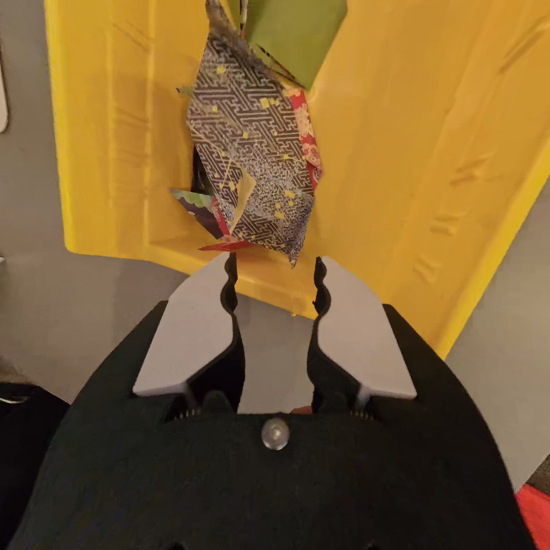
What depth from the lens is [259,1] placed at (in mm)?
164

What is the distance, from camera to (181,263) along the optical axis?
0.185 m

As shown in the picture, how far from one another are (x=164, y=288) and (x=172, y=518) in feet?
0.829

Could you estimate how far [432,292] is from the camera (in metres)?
0.103

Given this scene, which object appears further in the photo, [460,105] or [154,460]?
[460,105]

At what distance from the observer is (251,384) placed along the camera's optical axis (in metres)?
0.257

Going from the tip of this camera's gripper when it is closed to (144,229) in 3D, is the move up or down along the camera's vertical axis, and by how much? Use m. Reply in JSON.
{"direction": "up", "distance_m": 0.027}

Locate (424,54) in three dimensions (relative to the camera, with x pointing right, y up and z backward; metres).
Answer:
(0.093, 0.137, -0.144)

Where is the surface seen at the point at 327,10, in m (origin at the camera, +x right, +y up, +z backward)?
(0.035, 0.176, -0.153)

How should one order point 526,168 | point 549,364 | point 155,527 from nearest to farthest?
point 155,527 < point 526,168 < point 549,364

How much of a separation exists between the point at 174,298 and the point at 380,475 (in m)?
0.082

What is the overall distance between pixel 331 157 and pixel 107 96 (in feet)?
0.487

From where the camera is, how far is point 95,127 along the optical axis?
13.8 cm

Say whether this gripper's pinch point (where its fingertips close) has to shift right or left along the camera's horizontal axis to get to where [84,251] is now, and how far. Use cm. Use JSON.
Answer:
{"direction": "left", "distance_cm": 12.8}

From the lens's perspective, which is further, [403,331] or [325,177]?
[325,177]

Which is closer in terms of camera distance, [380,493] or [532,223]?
[380,493]

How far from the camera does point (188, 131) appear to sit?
193 millimetres

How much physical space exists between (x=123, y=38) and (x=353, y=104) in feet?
0.485

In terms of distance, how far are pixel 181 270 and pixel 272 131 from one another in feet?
0.406

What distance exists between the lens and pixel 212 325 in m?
0.080

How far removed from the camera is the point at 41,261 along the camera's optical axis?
327mm

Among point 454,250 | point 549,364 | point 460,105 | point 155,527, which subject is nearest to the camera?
point 155,527

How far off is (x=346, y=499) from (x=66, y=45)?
0.689 ft

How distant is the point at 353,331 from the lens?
0.258 ft

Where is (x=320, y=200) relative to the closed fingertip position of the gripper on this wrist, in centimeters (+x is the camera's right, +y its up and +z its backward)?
(3.6, 5.0, -4.2)

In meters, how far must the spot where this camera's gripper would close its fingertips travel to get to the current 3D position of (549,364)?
0.207

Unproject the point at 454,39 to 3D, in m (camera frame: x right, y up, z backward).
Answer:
(0.107, 0.140, -0.138)
